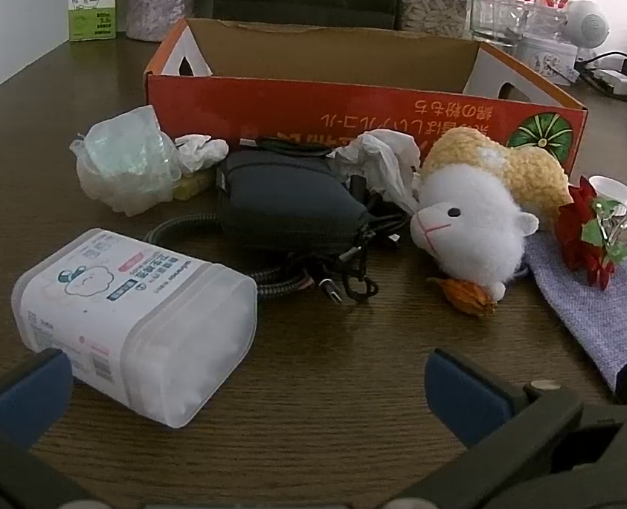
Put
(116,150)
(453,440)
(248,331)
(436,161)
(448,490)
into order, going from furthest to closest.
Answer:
(436,161) → (116,150) → (248,331) → (453,440) → (448,490)

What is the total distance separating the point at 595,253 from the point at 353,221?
14.7 cm

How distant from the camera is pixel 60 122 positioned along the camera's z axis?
452mm

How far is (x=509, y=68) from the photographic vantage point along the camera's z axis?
1.667 ft

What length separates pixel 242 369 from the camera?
23.3cm

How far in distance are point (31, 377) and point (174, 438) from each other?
10.0 centimetres

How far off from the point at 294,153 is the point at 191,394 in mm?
187

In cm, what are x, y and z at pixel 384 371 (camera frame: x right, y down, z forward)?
(3.2, 5.2, 24.2)

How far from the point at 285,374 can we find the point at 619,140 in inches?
20.70

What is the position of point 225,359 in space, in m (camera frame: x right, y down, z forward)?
(-0.035, 0.043, 0.220)

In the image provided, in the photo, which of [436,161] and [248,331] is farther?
[436,161]

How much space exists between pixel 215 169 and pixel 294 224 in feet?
0.415

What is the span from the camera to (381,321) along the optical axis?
0.270 meters

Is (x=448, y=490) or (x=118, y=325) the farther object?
(x=118, y=325)

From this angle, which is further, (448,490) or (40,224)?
(40,224)

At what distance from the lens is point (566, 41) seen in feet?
2.654

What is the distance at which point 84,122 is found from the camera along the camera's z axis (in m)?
0.453

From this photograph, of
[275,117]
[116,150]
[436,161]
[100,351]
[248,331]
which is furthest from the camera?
[275,117]

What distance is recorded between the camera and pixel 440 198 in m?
0.295

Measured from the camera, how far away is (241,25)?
53.5cm

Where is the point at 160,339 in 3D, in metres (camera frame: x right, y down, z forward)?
(-0.052, 0.030, 0.185)

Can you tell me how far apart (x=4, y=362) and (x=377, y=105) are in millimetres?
277

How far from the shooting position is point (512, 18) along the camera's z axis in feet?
2.526
